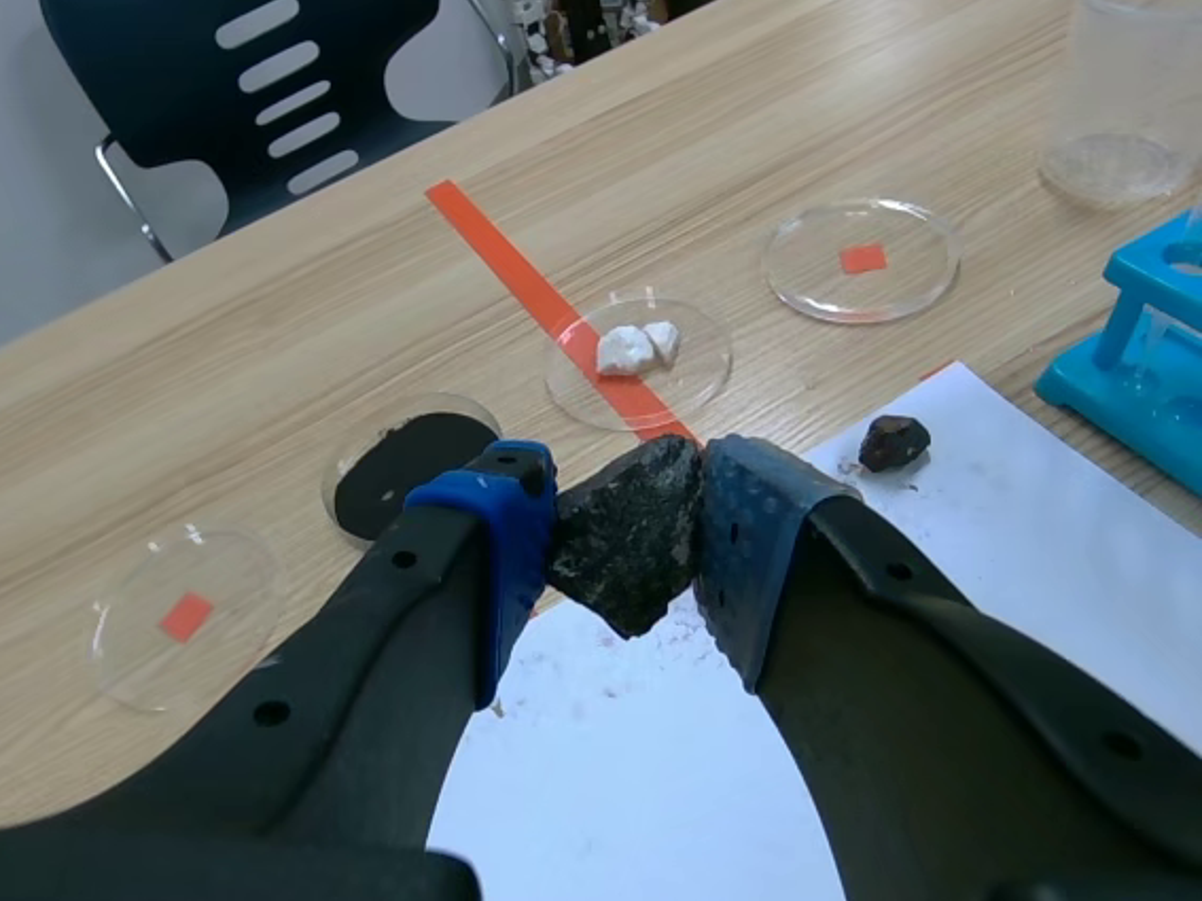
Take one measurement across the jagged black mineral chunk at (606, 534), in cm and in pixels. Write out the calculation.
Physical size ~ 2.3 cm
Endpoints: (554, 531), (698, 541)
Size in the image = sqrt((698 - 554)**2 + (541 - 531)**2) = 144 px
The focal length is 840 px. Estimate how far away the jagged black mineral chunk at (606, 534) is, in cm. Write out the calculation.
Depth = focal length * physical size / size in the image = 840 * 2.3 / 144 = 13.4 cm
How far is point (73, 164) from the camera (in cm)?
126.4
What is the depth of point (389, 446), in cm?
40.3
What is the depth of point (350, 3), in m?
1.024
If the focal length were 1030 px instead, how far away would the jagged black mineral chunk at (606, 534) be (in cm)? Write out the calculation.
Depth = focal length * physical size / size in the image = 1030 * 2.3 / 144 = 16.5 cm
